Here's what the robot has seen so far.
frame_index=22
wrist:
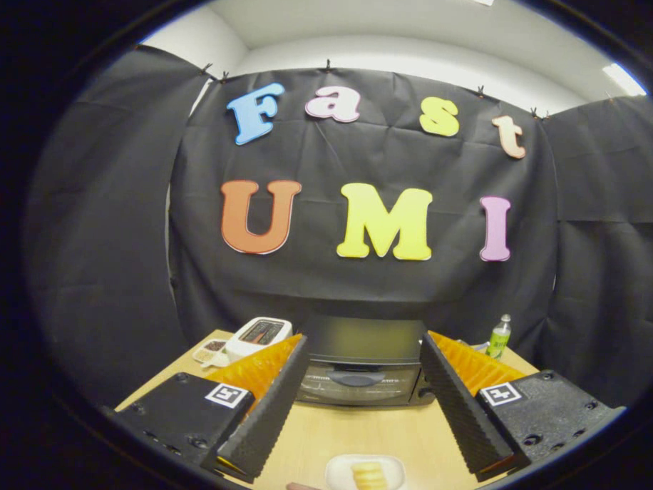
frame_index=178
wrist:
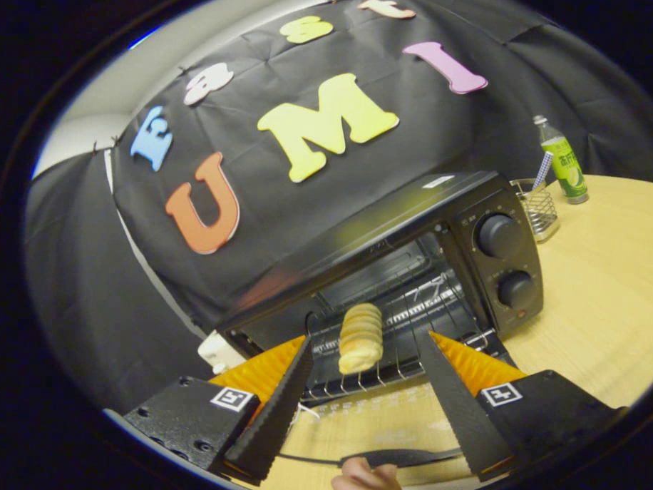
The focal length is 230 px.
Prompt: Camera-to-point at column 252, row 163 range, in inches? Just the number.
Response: 25.0

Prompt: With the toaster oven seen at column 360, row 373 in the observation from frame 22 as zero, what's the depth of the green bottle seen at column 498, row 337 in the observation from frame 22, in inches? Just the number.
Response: 4.7

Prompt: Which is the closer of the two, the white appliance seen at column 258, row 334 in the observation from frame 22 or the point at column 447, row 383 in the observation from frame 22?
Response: point at column 447, row 383 in the observation from frame 22

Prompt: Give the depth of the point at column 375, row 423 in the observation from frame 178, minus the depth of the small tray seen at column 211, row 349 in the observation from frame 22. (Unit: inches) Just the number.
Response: -17.4

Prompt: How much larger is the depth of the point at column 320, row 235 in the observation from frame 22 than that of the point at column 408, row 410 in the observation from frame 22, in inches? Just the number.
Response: 17.1

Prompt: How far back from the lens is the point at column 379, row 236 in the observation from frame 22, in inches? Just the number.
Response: 31.6

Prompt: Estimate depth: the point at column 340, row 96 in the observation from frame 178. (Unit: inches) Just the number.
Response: 21.8

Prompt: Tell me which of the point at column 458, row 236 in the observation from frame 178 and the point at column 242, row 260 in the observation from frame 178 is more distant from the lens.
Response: point at column 242, row 260 in the observation from frame 178

